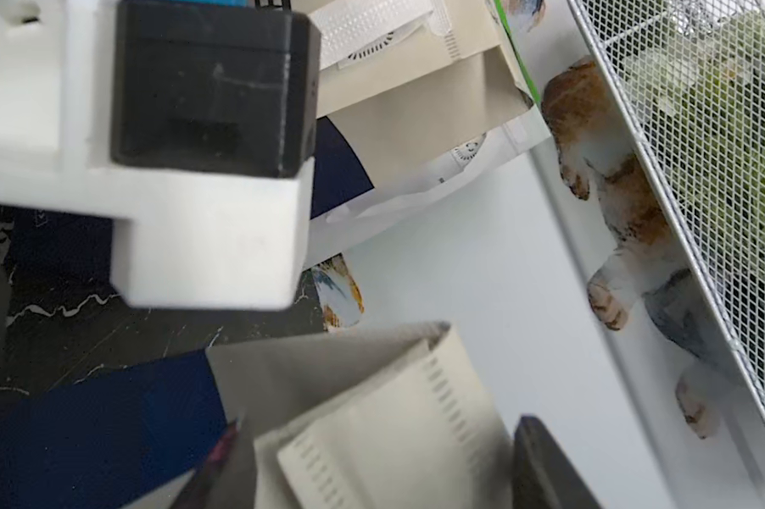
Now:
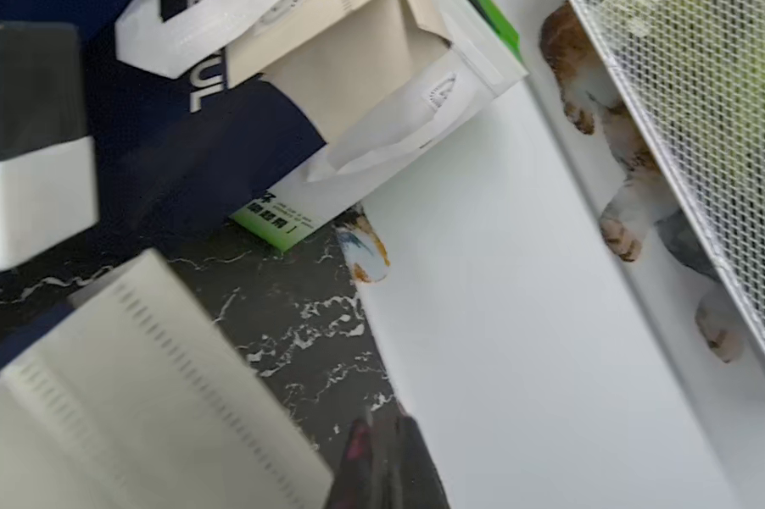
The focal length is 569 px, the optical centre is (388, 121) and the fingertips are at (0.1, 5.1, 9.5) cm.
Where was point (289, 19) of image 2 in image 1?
[381, 57]
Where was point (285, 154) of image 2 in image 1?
[326, 194]
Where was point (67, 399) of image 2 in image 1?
[344, 494]
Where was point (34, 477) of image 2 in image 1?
out of view
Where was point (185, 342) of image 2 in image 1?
[475, 425]
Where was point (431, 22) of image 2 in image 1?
[520, 79]
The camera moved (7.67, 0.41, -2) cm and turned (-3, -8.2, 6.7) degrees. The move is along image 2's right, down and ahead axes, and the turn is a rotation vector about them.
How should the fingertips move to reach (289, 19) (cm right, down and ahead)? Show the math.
In image 1: (381, 57)
Lens distortion: small
With the camera's turn undone = (381, 57) rotated by (3, 8.2, -6.7) degrees = (454, 23)
Shift in x = 454 - 289 = 165 px
Pixels from centre = 454 - 388 = 66 px
Depth = (focal length × move right - pixels from centre × move ahead) / shift = (569 × 7.67 - 66 × (-2)) / 165 = (4364.23 - (-132)) / 165 = 4496.23 / 165 = 27.2 cm
Right of the camera ≈ -4.7 cm
Down from the camera ≈ -4.6 cm
From the fingertips = (right, down, depth) - fingertips = (-4.7, -4.6, 27.2) - (0.1, 5.1, 9.5) = (-4.8, -9.7, 17.7) cm
Is that point where the fingertips would close? no
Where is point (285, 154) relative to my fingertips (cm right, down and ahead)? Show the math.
In image 1: (326, 194)
Lens distortion: small
With the camera's turn undone = (326, 194) rotated by (3, 8.2, -6.7) degrees = (415, 166)
Shift in x = 415 - 285 = 130 px
Pixels from centre = 415 - 388 = 27 px
Depth = (focal length × move right - pixels from centre × move ahead) / shift = (569 × 7.67 - 27 × (-2)) / 130 = (4364.23 - (-54)) / 130 = 4418.23 / 130 = 34.0 cm
Right of the camera ≈ -6.1 cm
Down from the camera ≈ 1.8 cm
From the fingertips = (right, down, depth) - fingertips = (-6.1, 1.8, 34.0) - (0.1, 5.1, 9.5) = (-6.2, -3.3, 24.5) cm
Is that point where the fingertips would close? no
